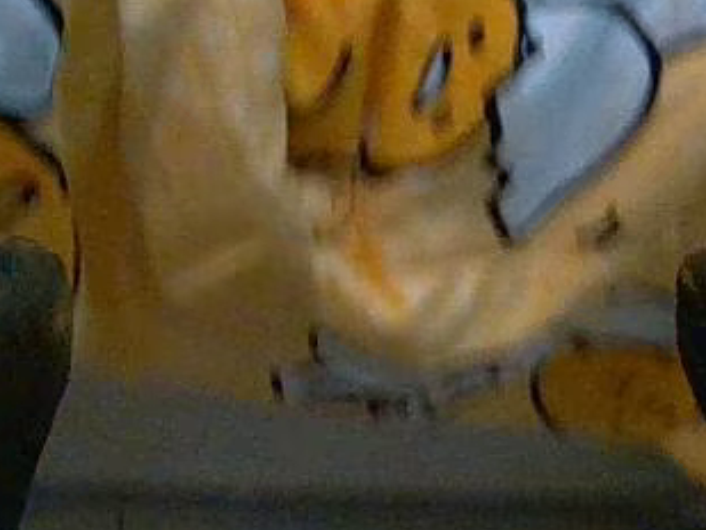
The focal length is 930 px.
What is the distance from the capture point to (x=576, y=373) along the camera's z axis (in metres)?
0.65

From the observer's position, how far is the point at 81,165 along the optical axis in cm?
36.6

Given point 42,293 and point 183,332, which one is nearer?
point 42,293

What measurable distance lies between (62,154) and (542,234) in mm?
235

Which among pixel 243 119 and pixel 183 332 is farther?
pixel 183 332

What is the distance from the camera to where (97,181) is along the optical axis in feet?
1.25

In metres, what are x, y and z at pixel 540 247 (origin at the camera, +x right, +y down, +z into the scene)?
(0.093, -0.009, 0.465)

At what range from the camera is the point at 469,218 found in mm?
444

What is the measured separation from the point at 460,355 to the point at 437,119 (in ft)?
0.44

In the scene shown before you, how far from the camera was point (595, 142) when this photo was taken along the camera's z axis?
0.43 metres

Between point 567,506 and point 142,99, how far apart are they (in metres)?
0.67

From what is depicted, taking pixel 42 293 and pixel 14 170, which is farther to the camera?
pixel 14 170

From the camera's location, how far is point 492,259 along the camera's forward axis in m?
0.46

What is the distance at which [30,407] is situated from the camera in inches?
3.53

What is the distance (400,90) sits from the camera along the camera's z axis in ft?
1.32

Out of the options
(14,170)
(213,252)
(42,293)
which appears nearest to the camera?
(42,293)

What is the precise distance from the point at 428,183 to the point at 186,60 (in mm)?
133

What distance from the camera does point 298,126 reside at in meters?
0.40

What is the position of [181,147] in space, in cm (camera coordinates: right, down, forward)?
(-6.9, -4.8, 36.9)

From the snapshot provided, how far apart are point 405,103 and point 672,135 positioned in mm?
130

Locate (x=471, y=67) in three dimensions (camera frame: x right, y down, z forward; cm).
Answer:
(5.2, -8.6, 40.0)

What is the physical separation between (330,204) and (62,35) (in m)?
0.15

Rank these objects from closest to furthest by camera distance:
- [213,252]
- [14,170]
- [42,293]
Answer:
[42,293], [14,170], [213,252]
